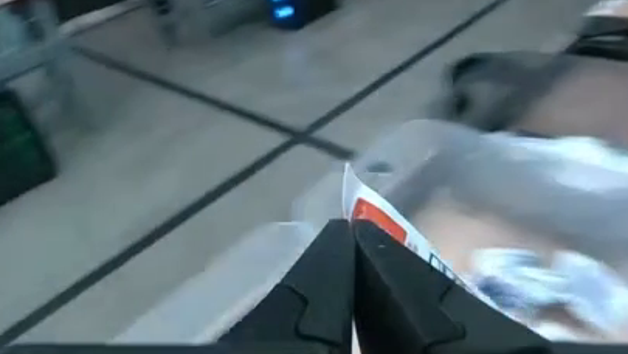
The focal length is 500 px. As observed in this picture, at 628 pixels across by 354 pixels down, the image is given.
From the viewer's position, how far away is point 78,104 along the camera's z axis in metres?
2.88

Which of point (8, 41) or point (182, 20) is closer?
point (8, 41)

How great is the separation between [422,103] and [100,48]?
290.1 cm

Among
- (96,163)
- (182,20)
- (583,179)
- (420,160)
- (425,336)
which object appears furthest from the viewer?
(182,20)

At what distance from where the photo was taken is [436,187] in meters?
0.42

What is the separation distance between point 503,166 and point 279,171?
5.491 ft

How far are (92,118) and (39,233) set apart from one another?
102.8 cm

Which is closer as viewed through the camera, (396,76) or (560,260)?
(560,260)

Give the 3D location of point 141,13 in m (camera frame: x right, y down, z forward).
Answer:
(-1.601, -1.521, 4.580)

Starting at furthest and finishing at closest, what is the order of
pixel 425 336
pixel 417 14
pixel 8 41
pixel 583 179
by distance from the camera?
1. pixel 417 14
2. pixel 8 41
3. pixel 583 179
4. pixel 425 336

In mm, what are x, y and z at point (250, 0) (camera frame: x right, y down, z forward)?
(-460, -1272, 3575)

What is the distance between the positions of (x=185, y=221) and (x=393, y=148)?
1617mm

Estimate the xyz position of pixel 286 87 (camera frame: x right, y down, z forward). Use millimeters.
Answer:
(-148, -472, 2641)

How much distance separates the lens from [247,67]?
2996 millimetres

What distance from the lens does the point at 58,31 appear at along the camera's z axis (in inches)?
104.29

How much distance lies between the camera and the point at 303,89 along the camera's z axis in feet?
8.46

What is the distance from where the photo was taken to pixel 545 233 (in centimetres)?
36.5

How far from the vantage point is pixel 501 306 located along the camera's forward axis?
323 millimetres

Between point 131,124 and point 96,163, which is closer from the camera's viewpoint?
point 96,163

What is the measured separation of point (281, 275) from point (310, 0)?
127.28 inches

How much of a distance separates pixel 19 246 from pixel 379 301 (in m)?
2.29

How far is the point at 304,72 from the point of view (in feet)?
8.99

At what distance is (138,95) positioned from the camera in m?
3.01
